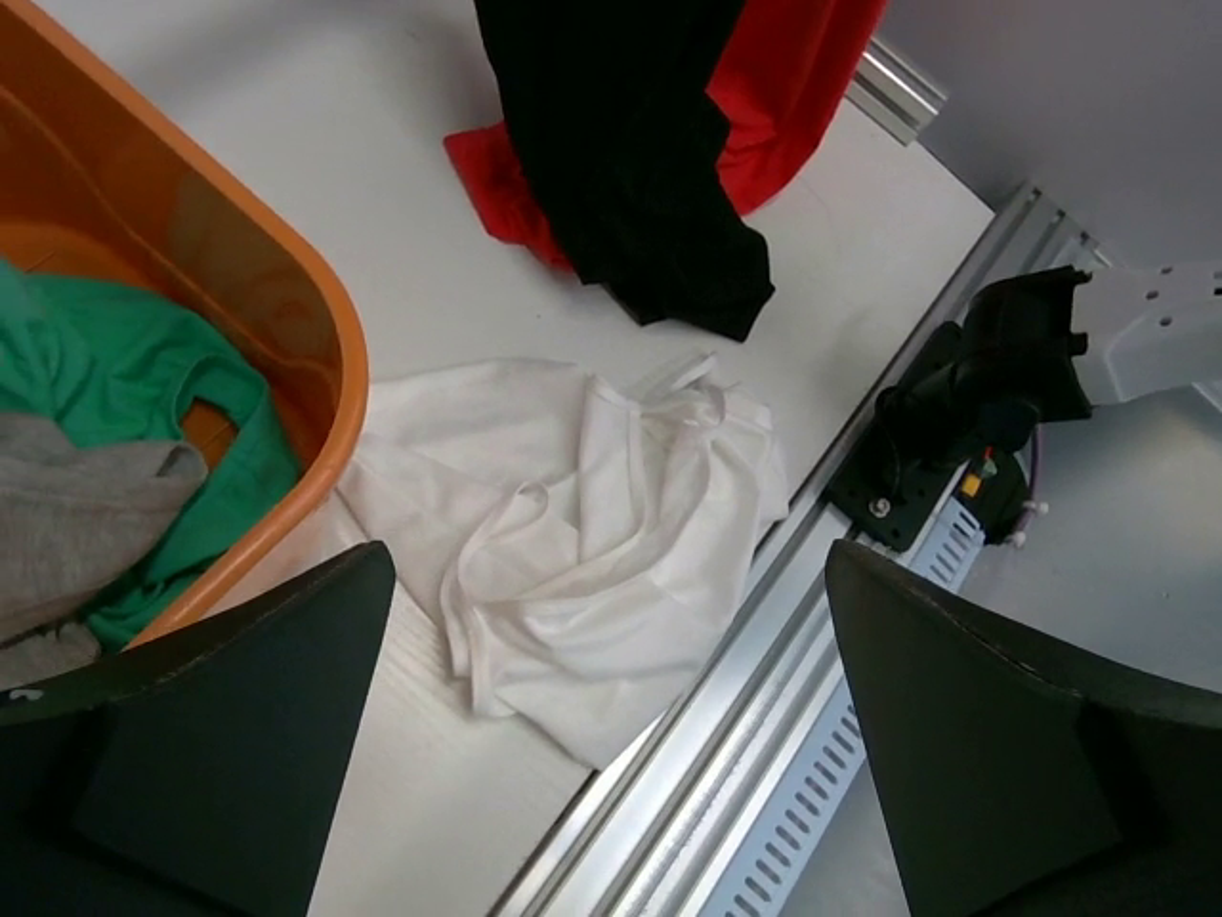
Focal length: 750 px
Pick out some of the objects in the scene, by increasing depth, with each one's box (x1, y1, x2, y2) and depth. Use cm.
- gray cloth: [0, 413, 206, 644], 29.3 cm
- orange plastic bin: [0, 0, 369, 642], 33.7 cm
- green cloth: [0, 260, 300, 650], 36.1 cm
- black cloth: [475, 0, 773, 340], 42.5 cm
- white cloth: [340, 357, 789, 768], 42.9 cm
- red cloth: [445, 0, 886, 267], 53.7 cm

